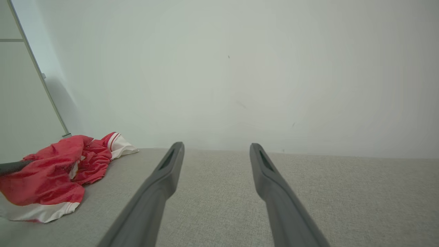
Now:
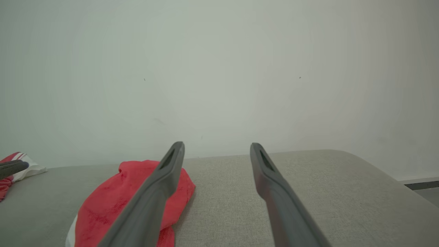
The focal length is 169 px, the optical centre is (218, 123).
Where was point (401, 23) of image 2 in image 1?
out of view
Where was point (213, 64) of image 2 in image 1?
[320, 29]
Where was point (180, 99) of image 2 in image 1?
[268, 79]
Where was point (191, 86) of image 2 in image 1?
[286, 62]
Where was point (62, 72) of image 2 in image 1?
[149, 56]
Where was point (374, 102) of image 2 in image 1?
out of view
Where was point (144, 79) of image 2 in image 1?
[227, 58]
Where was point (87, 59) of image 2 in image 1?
[171, 40]
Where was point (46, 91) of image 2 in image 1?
[137, 76]
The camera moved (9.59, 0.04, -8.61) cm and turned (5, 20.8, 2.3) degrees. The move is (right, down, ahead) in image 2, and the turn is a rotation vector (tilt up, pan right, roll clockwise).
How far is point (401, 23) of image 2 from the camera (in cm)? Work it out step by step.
In image 1: out of view, so can't triangulate
Depth ~ 50.0 cm
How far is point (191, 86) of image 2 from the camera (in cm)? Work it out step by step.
In image 1: (286, 62)
Lens distortion: small
Corrected for the turn = (286, 62) rotated by (-5, -20.8, -2.3) degrees = (218, 81)
Shift in x = 218 - 191 = 27 px
Pixels from centre = 218 - 218 = 0 px
Depth = (focal length * move right - pixels from centre * move ahead) / shift = (169 * 9.59 - 0 * (-8.61)) / 27 = (1620.71 - 0) / 27 = 1620.71 / 27 = 60.0 cm
